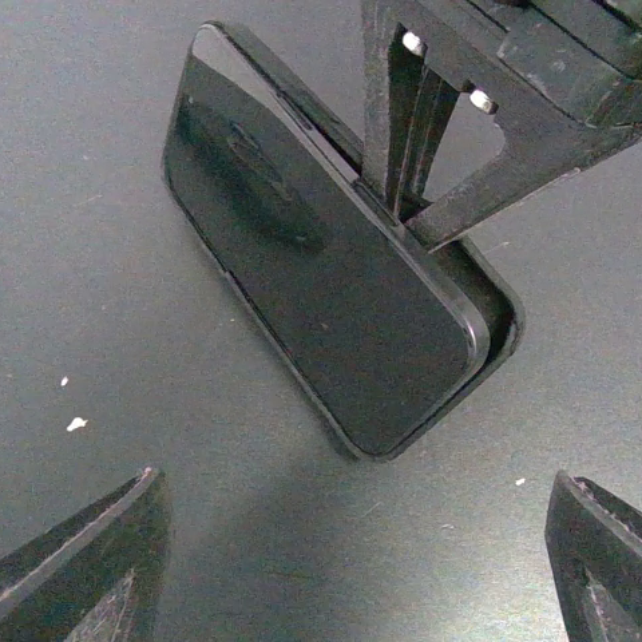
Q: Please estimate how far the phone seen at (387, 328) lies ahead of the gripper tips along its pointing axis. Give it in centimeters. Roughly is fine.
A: Still 6 centimeters.
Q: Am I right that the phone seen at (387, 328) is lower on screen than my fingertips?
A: No.
